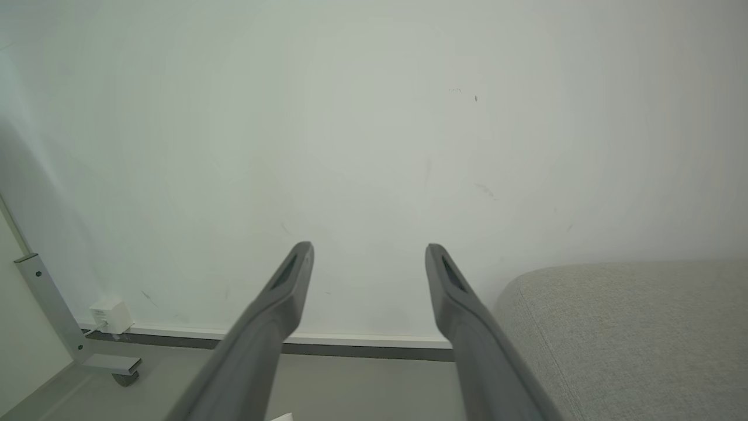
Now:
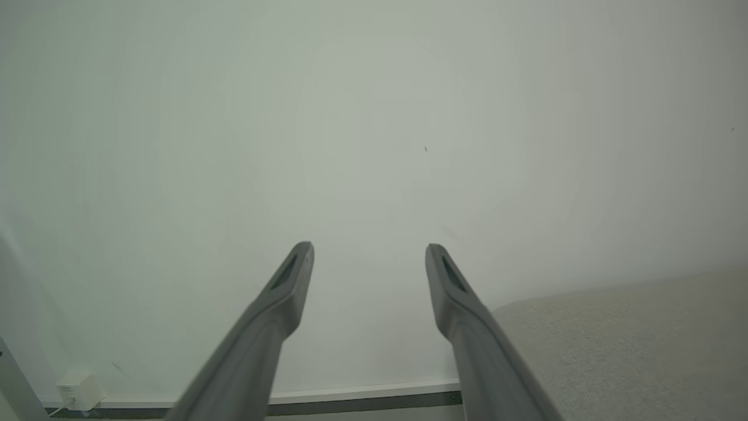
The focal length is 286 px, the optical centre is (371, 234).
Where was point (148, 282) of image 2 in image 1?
[180, 217]
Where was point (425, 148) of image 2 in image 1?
[476, 97]
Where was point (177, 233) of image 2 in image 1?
[210, 169]
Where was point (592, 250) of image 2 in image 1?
[635, 224]
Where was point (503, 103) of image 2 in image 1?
[569, 52]
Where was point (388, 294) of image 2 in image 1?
[415, 249]
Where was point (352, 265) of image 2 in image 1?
[382, 216]
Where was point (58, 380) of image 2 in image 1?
[91, 304]
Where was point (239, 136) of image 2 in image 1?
[278, 69]
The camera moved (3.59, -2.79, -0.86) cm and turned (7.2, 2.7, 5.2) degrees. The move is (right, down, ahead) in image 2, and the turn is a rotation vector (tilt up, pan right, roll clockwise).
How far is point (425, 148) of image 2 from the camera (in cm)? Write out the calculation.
Match in image 1: (476, 97)
Lens distortion: small
With the camera's turn undone = (476, 97) rotated by (-7.2, -2.7, -5.2) degrees = (446, 133)
Disparity in x = 446 − 425 = 21 px
Pixels from centre = 446 − 371 = 75 px
Depth = (focal length × move right − pixels from centre × move ahead) ÷ disparity = (286 × 3.59 − 75 × (-0.86)) ÷ 21 = (1026.74 − (-64.5)) ÷ 21 = 1091.24 ÷ 21 = 52.0 cm
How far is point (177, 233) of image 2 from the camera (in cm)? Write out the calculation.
Match in image 1: (210, 169)
Lens distortion: small
With the camera's turn undone = (210, 169) rotated by (-7.2, -2.7, -5.2) degrees = (191, 220)
Disparity in x = 191 − 177 = 14 px
Pixels from centre = 191 − 371 = -180 px
Depth = (focal length × move right − pixels from centre × move ahead) ÷ disparity = (286 × 3.59 − (-180) × (-0.86)) ÷ 14 = (1026.74 − 154.8) ÷ 14 = 871.94 ÷ 14 = 62.3 cm
